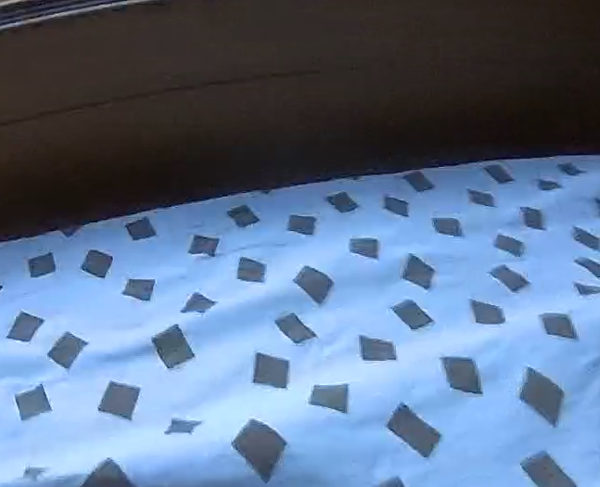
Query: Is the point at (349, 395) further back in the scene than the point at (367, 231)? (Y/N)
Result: N
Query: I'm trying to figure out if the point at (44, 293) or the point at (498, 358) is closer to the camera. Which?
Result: point at (498, 358)
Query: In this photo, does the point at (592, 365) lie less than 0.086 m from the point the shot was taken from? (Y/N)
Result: N
